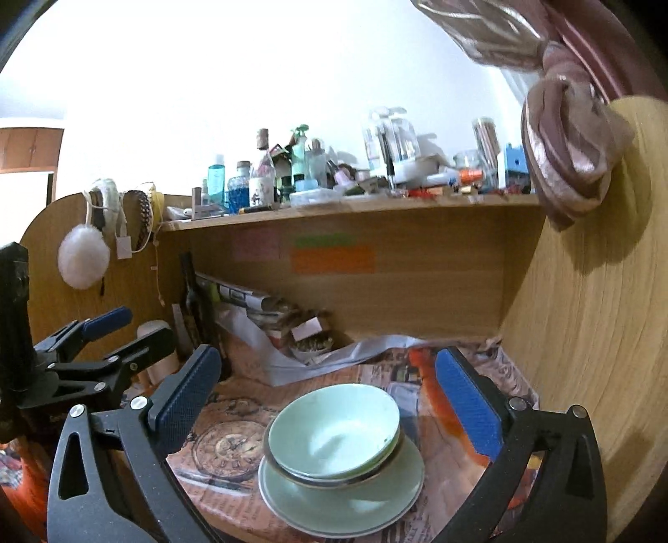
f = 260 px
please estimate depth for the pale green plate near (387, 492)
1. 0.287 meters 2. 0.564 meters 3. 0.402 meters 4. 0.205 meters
4

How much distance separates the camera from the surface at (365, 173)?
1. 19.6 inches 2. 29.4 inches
1

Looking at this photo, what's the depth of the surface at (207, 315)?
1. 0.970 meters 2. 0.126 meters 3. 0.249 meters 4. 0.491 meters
4

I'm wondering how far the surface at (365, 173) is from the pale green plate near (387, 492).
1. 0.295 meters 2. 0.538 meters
2

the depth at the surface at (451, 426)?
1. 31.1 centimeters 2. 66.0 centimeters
1

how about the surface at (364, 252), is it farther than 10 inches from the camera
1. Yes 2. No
1

